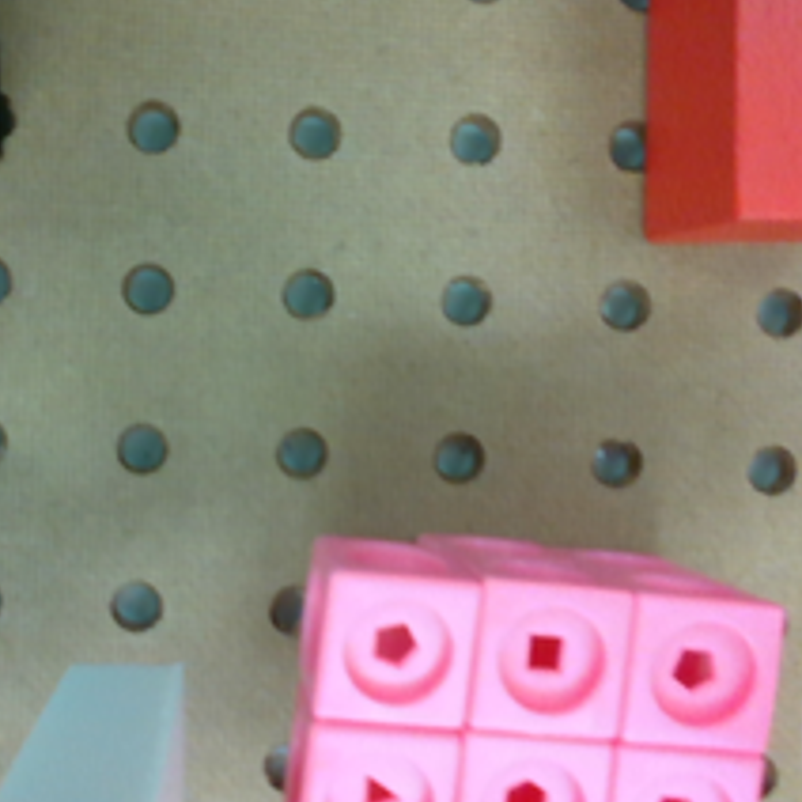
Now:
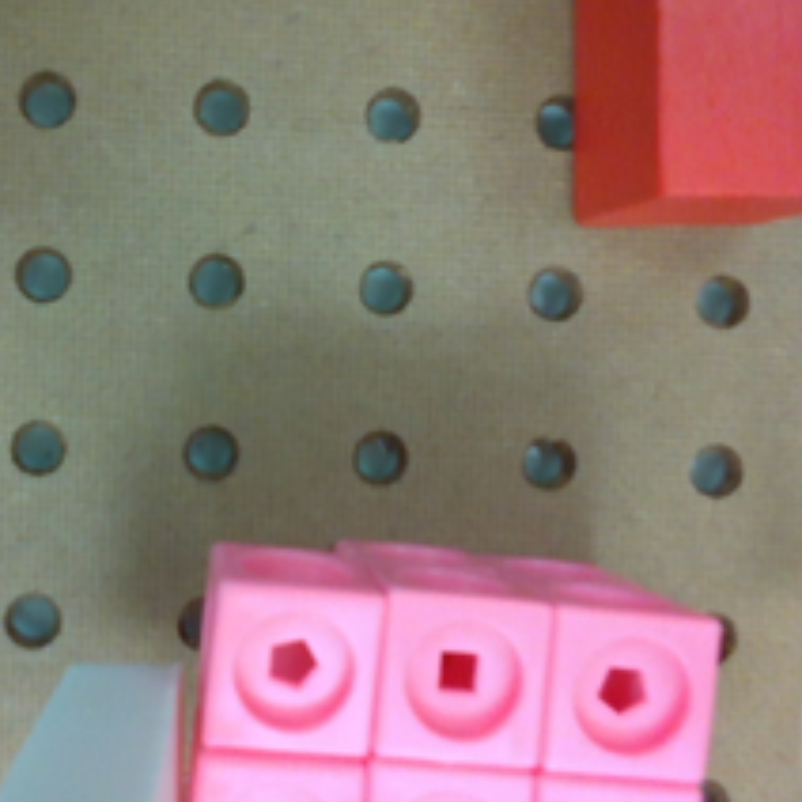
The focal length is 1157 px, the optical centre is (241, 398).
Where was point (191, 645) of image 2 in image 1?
[283, 629]
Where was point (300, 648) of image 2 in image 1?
[401, 631]
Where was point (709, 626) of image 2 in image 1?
[774, 612]
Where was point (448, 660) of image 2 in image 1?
[536, 642]
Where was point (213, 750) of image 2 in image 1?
[324, 721]
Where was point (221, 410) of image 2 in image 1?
[311, 414]
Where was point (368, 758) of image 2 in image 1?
[464, 729]
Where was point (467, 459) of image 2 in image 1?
[540, 460]
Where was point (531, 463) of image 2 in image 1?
[599, 463]
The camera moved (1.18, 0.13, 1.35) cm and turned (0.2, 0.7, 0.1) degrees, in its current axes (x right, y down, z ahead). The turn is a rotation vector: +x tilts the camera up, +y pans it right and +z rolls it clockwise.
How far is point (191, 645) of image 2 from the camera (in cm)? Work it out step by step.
Same point in image 1: (283, 629)
Lens distortion: small
Without the rotation = (283, 629) rotated by (-0.2, -0.7, -0.1) degrees = (269, 633)
Shift in x = 269 − 191 = 78 px
Pixels from centre = 269 − 241 = 28 px
Depth = (focal length × move right − pixels from centre × move ahead) / shift = (1157 × 1.18 − 28 × 1.35) / 78 = (1365.26 − 37.8) / 78 = 1327.46 / 78 = 17.0 cm
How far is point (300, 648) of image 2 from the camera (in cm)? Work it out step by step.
Same point in image 1: (401, 631)
Lens distortion: small
Without the rotation = (401, 631) rotated by (-0.2, -0.7, -0.1) degrees = (387, 635)
Shift in x = 387 − 300 = 87 px
Pixels from centre = 387 − 241 = 146 px
Depth = (focal length × move right − pixels from centre × move ahead) / shift = (1157 × 1.18 − 146 × 1.35) / 87 = (1365.26 − 197.1) / 87 = 1168.16 / 87 = 13.4 cm
